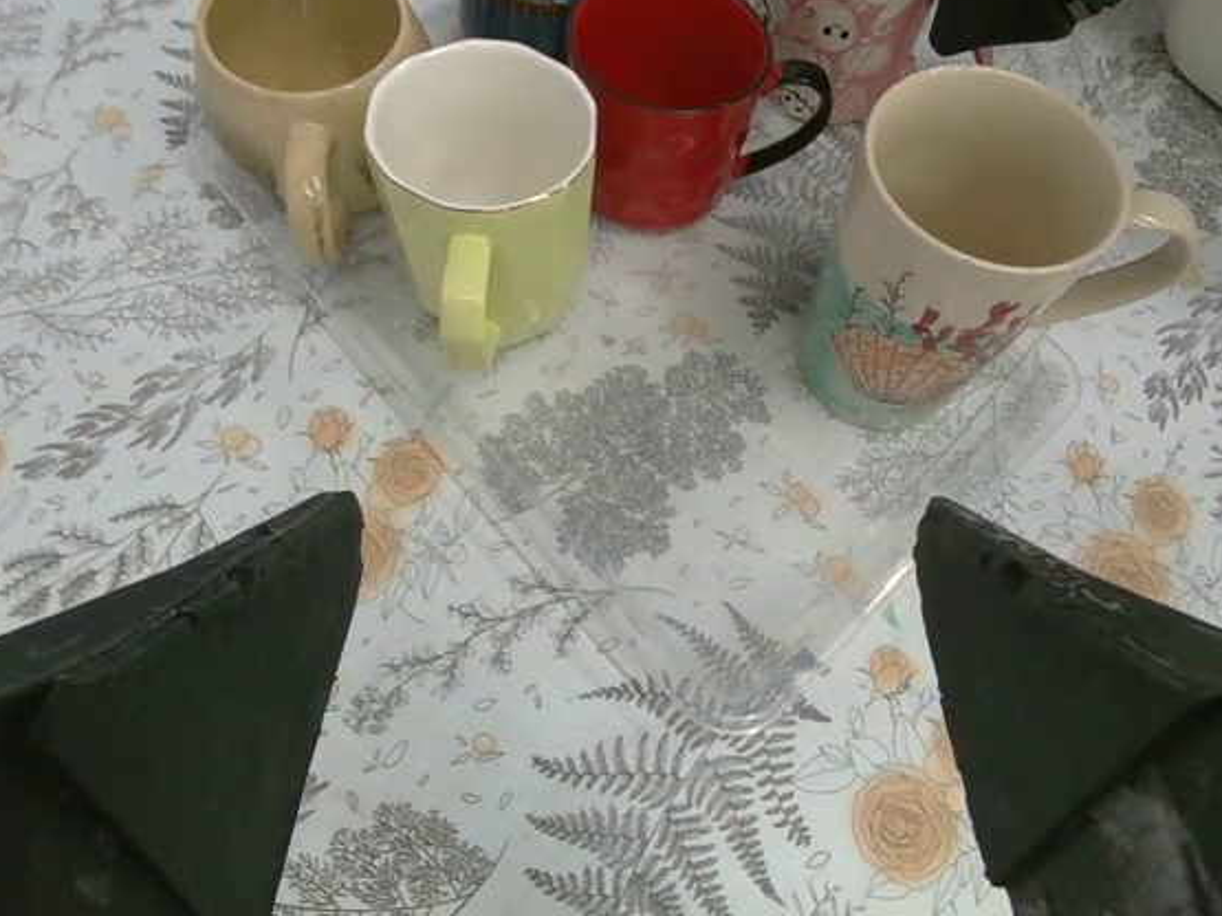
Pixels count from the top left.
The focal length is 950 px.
So that the arms' paths don't cross, which object should the right-hand arm in the image handle, the handle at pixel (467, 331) or the cream patterned mug at pixel (994, 199)?
(A) the handle (B) the cream patterned mug
B
When the handle is spotted before the cream patterned mug at pixel (994, 199) during a straight side-to-side glance across the photo, toward which side, right or left, is the glance moving?
(A) right (B) left
A
With y growing downward, would a filter keeping objects whose y is greater than the y of the handle keep the yellow mug at pixel (481, 111)?
(A) no (B) yes
A
If the picture loses rows of pixels from its bottom, does the handle outlast the yellow mug at pixel (481, 111)?
(A) no (B) yes
A
